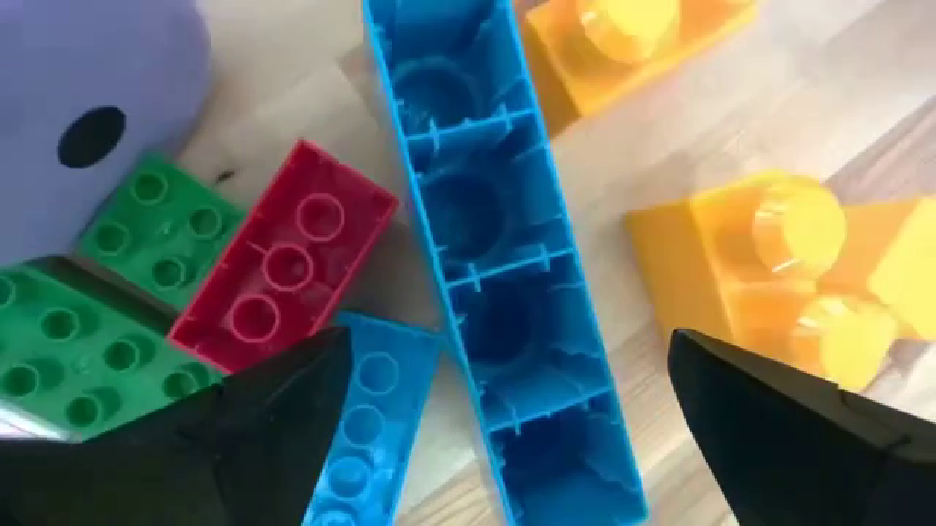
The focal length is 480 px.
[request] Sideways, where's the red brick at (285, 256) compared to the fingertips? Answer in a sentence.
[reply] Taken left-right from the claw, the red brick at (285, 256) is located 6.1cm to the left.
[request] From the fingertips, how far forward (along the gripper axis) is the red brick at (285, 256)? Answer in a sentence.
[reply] Moving straight along its axis, the tool tip reaches the level of the red brick at (285, 256) after 2.7cm.
